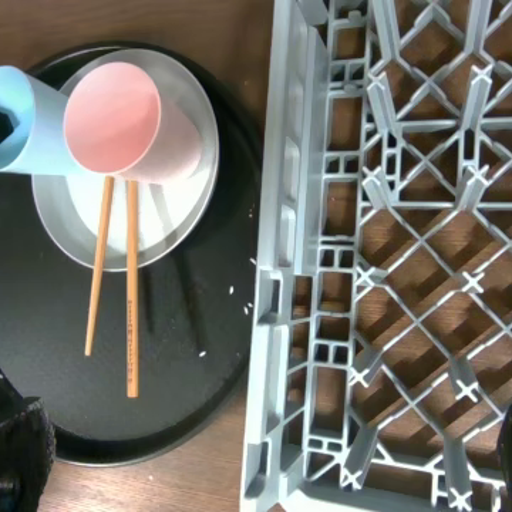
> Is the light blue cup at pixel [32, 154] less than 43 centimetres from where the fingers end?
yes
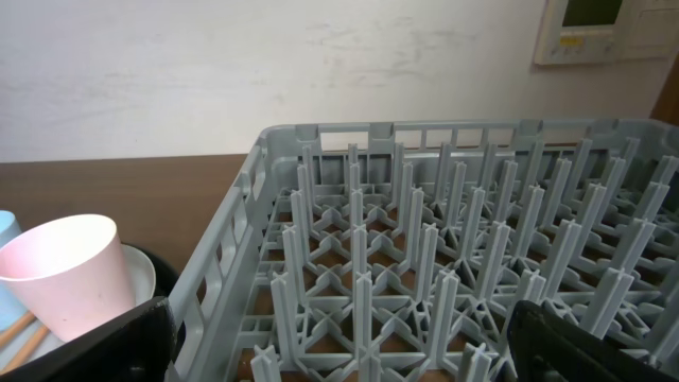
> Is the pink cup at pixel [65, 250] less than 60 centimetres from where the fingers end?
yes
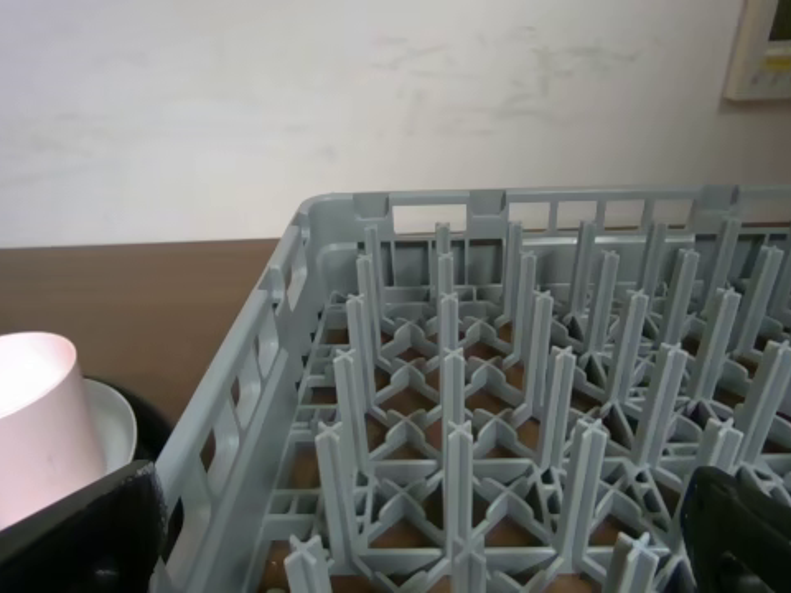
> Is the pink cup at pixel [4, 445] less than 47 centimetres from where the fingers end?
yes
